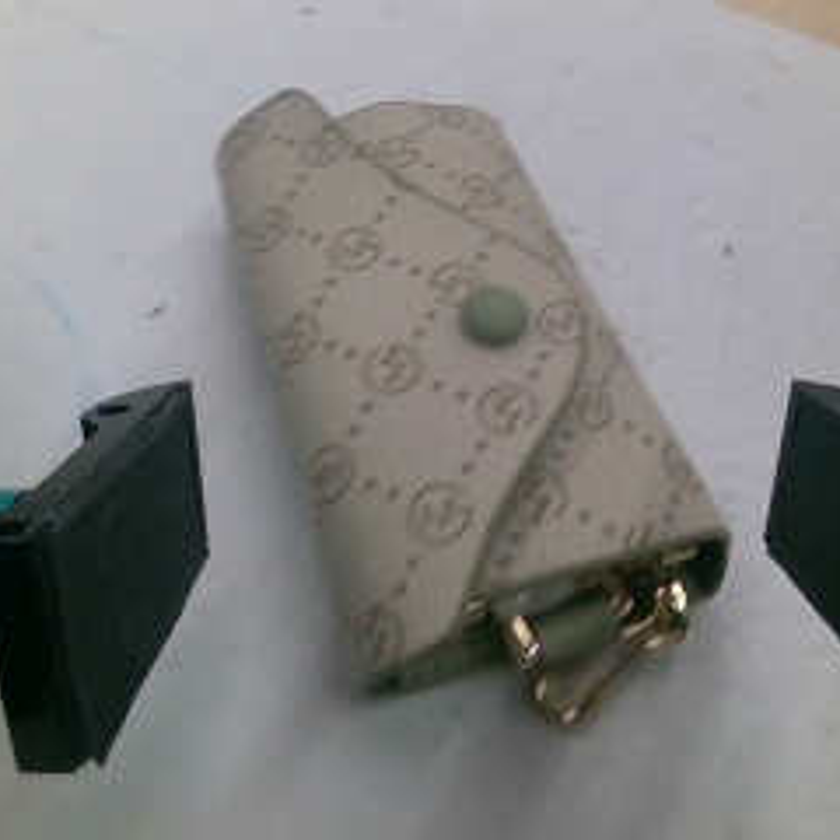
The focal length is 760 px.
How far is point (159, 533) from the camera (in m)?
0.087
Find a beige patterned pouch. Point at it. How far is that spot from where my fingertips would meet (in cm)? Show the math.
Where the fingertips would meet: pixel (485, 470), depth: about 11.4 cm
Beige patterned pouch: pixel (526, 540), depth: about 10.3 cm
Forward = object depth - fingertip depth = 10.3 - 11.4 = -1.1 cm
Right of the fingertips: about 0.5 cm
Down from the fingertips: about 0.9 cm
Distance = sqrt(forward^2 + right^2 + down^2) = sqrt((-1.1)^2 + 0.5^2 + 0.9^2) = 1.5 cm
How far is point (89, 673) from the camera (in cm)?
7.2
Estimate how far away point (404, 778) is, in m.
0.109
